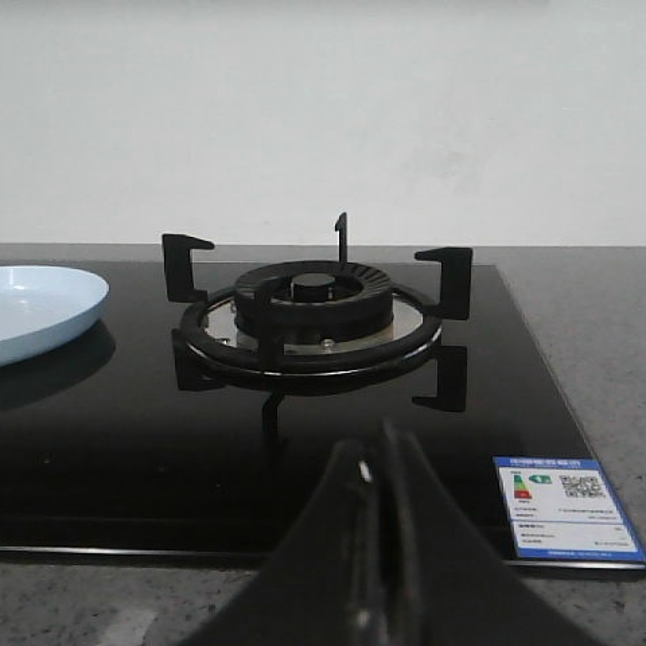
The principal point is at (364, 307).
Along the camera's axes (x right, y down, z forward), how many inches is the sticker from the gripper's fingertips in x, in y, and in z? Make each value positive if it lies on that axis's positive side of the fingertips. -> (3.0, 1.9, 5.9)
